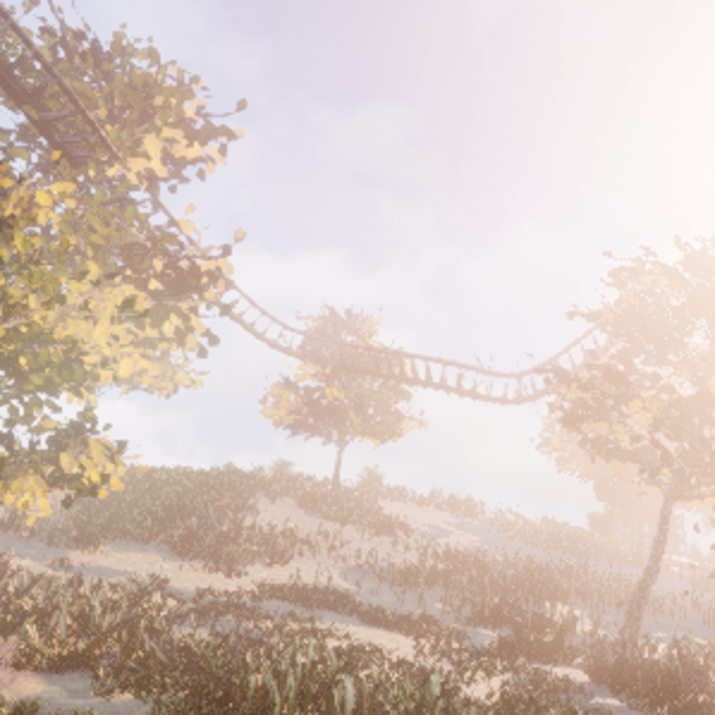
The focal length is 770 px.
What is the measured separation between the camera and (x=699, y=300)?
2515 centimetres

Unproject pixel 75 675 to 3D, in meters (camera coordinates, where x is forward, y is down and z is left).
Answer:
(14.90, 5.47, 4.83)

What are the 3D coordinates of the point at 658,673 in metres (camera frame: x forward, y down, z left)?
(22.67, 9.05, -8.95)

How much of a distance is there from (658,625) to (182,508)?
23.2 metres

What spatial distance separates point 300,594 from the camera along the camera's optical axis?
2802cm

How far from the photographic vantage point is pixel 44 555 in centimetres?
2673

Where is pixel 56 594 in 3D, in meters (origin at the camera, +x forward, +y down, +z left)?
(20.03, 5.48, 7.02)

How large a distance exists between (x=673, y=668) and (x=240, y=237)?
20.4 m

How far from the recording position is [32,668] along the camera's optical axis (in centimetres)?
1496

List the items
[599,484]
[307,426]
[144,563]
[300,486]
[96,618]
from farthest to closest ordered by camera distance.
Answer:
[599,484], [300,486], [307,426], [144,563], [96,618]

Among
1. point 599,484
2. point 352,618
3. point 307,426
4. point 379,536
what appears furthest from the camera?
point 599,484

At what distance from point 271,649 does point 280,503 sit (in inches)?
1117

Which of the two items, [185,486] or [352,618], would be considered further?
[185,486]

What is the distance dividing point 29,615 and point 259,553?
1710 centimetres

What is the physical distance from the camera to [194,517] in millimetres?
39656

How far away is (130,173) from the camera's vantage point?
3168 cm

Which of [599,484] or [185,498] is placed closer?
[185,498]

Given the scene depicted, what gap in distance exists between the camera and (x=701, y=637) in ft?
95.1

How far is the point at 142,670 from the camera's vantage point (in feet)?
50.3

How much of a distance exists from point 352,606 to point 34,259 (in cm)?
1972

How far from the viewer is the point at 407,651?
22.7m

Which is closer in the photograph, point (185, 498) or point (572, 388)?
point (572, 388)

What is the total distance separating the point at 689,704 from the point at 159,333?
21.9 meters
